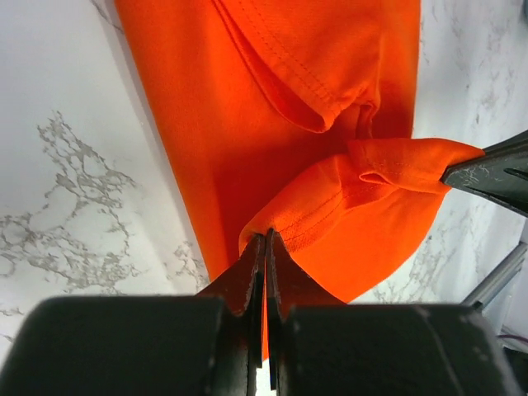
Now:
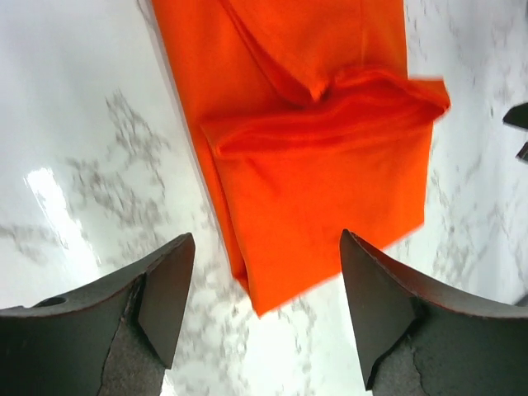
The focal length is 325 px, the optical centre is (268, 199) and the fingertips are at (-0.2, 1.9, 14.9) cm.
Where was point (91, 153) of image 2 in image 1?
[20, 205]
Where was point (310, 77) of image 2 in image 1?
[323, 99]
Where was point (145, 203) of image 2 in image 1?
[102, 256]
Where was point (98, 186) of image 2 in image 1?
[32, 245]
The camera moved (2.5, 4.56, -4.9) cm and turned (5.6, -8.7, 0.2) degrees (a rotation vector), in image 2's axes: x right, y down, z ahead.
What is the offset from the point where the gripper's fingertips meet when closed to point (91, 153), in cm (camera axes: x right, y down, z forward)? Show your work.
In image 1: (20, 205)
Lens distortion: small
Without the rotation = (20, 205) rotated by (-5.6, 8.7, -0.2) degrees = (89, 236)
Disparity in y = 236 - 153 = 83 px
Pixels from centre = 236 - 199 = 37 px
Depth = (focal length · move down - pixels from centre · move ahead) / disparity = (325 · 4.56 - 37 · (-4.9)) / 83 = (1482 - (-181.3)) / 83 = 1663.3 / 83 = 20.0 cm
Right of the camera ≈ -11.1 cm
Down from the camera ≈ -2.9 cm
From the fingertips = (right, down, depth) - fingertips = (-11.1, -2.9, 20.0) - (-0.2, 1.9, 14.9) = (-10.9, -4.8, 5.1) cm
Between the fingers? no
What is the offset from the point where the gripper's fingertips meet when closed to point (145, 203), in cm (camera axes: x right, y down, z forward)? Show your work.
In image 1: (102, 256)
Lens distortion: small
Without the rotation = (102, 256) rotated by (-5.6, 8.7, -0.2) degrees = (158, 285)
Disparity in y = 285 - 203 = 82 px
Pixels from centre = 285 - 199 = 86 px
Depth = (focal length · move down - pixels from centre · move ahead) / disparity = (325 · 4.56 - 86 · (-4.9)) / 82 = (1482 - (-421.4)) / 82 = 1903.4 / 82 = 23.2 cm
Right of the camera = (x - centre x) · depth / focal length = (145 - 268) · 23.2 / 325 = -8.8 cm
Down from the camera = (y - centre y) · depth / focal length = (203 - 199) · 23.2 / 325 = 0.3 cm
From the fingertips = (right, down, depth) - fingertips = (-8.8, 0.3, 23.2) - (-0.2, 1.9, 14.9) = (-8.6, -1.6, 8.3) cm
Between the fingers? no
